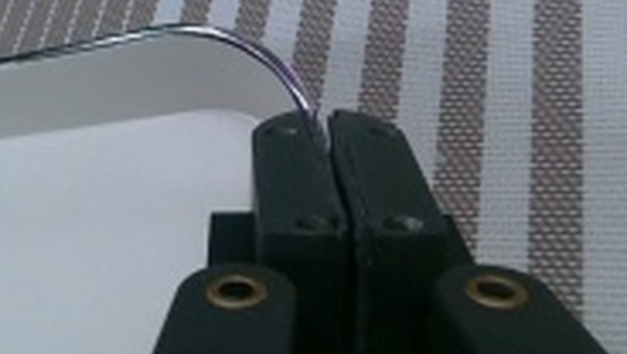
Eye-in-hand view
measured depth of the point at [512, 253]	17 centimetres
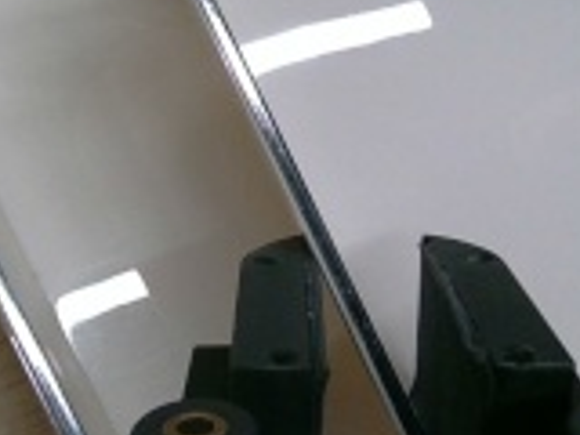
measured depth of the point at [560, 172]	15 centimetres
